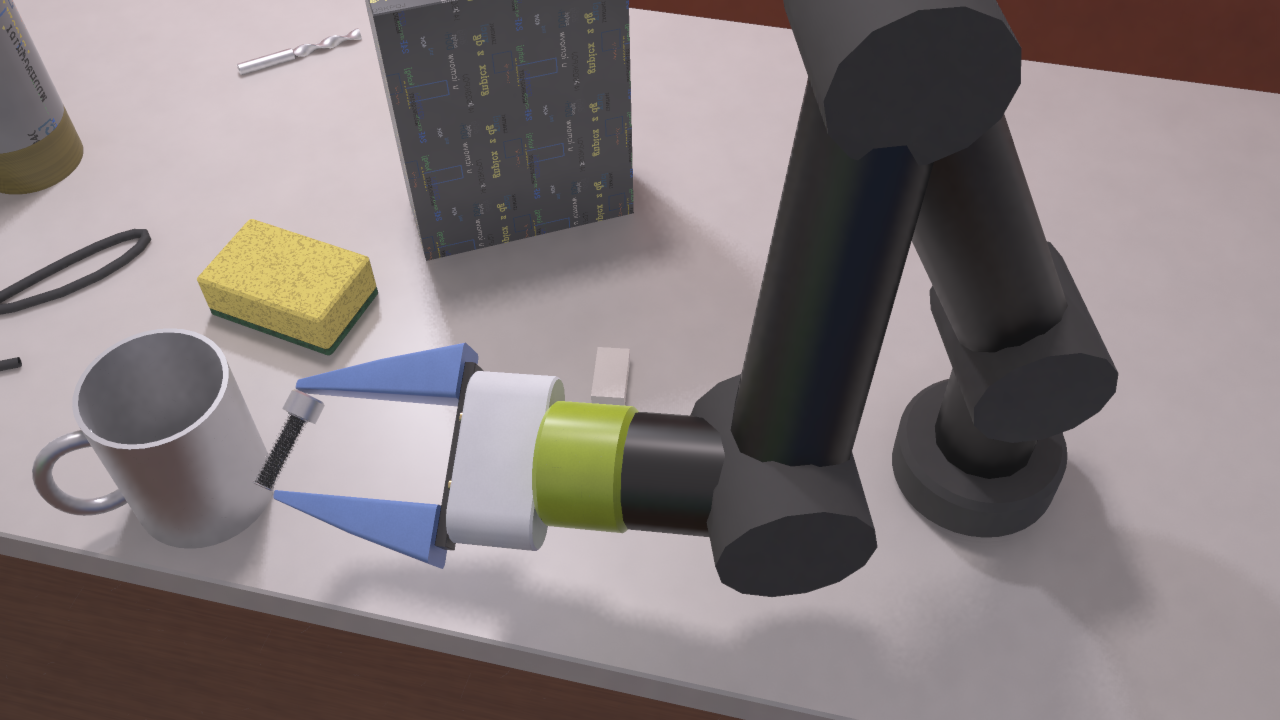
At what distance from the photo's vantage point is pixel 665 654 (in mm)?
667

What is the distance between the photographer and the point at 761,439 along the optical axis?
0.536 metres

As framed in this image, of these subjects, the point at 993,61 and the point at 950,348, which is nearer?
the point at 993,61

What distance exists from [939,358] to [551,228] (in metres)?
0.285

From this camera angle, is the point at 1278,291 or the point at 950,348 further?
the point at 1278,291

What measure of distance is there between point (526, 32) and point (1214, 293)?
1.619 feet

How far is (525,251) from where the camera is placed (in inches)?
33.87

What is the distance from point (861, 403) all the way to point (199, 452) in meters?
0.356

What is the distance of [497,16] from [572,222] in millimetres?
186

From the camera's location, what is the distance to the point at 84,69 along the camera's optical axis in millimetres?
996

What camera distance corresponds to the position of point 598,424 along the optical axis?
57.0 centimetres

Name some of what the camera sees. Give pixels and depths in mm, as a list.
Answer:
- bolt (299, 415): 621 mm

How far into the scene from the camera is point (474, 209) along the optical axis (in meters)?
0.832

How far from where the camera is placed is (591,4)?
0.735 metres

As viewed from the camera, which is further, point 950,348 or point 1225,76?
point 1225,76

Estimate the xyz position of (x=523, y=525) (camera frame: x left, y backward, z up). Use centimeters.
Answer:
(5.5, -57.6, -7.8)

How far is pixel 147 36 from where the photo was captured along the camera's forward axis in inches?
40.26

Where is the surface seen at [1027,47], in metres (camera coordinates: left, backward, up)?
(-0.353, -1.106, 0.284)
